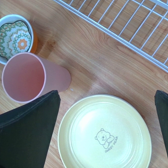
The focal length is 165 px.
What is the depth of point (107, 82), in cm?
37.8
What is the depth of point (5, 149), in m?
0.07
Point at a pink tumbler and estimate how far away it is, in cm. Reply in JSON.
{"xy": [24, 78], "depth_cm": 32.6}
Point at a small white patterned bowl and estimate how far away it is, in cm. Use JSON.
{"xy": [13, 37], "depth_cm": 41.4}
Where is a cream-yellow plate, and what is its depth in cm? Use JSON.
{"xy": [105, 133], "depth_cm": 36.0}
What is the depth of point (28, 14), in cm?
43.3
